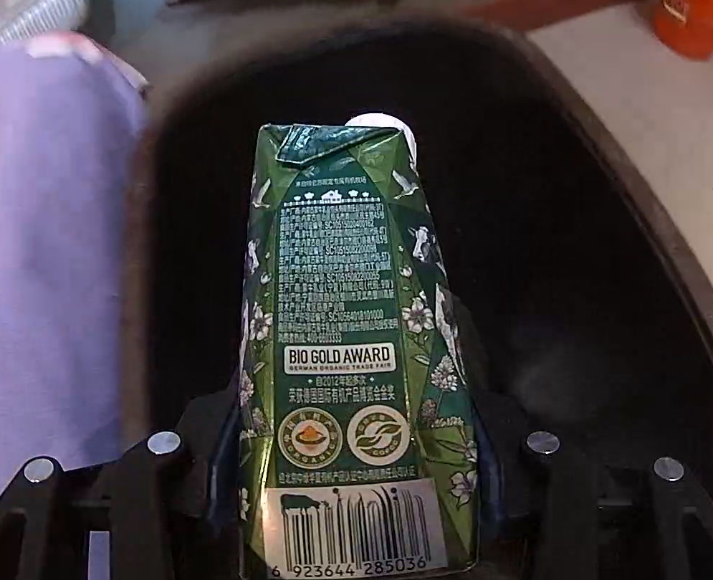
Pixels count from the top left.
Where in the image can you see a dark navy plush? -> No dark navy plush visible.
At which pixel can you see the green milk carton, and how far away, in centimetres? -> [352, 347], 9 cm
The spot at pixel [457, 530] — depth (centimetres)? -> 8 cm.
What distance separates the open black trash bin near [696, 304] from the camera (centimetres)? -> 12 cm.
